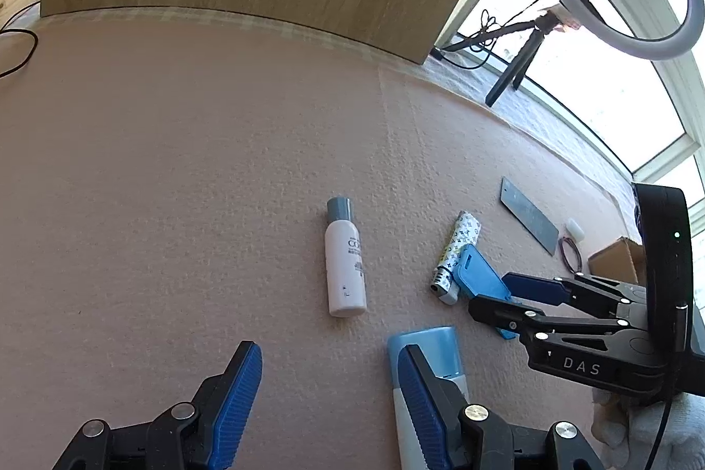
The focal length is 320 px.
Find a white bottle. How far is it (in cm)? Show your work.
Location: (344, 264)
Edge pixels: (326, 258), (360, 255)
Span in the image = √((360 - 326)² + (258 - 255)²) = 34 px
True span ≈ 1.9 cm
Distance = focal length × true span / span in the image = 320 × 1.9 / 34 = 17.9 cm
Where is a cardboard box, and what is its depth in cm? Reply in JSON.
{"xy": [602, 264], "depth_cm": 29.5}
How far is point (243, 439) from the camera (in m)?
0.14
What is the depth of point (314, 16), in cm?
29.7
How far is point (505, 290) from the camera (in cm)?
22.5
